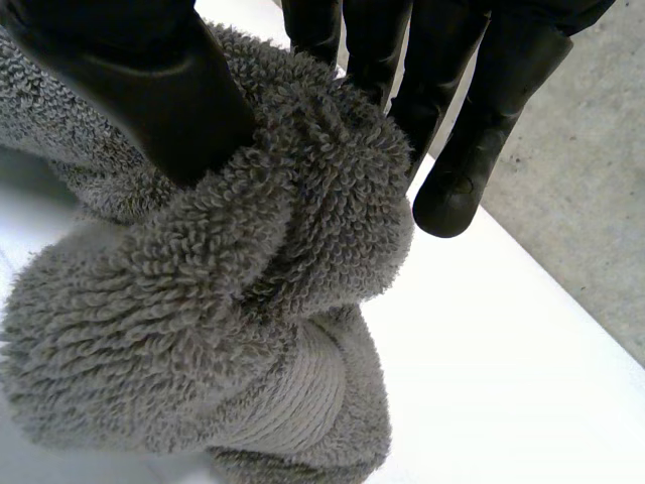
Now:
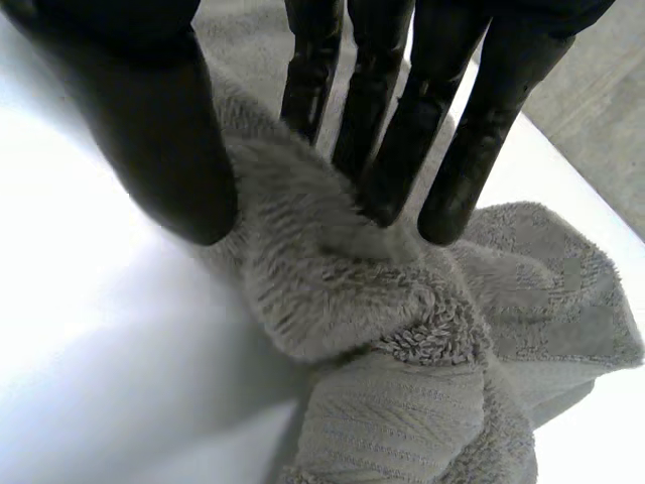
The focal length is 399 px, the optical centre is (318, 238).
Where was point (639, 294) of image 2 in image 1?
[468, 246]
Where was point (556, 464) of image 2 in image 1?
[401, 448]
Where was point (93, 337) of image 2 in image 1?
out of view
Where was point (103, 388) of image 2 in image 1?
out of view
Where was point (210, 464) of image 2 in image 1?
out of view
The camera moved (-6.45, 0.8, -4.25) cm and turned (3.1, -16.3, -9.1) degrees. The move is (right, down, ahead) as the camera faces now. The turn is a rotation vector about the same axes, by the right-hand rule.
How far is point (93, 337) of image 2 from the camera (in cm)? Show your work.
In image 1: out of view, so can't triangulate
Depth by eye ≈ 21.0 cm
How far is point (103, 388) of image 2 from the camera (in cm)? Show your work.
In image 1: out of view, so can't triangulate
Depth by eye ≈ 20.1 cm
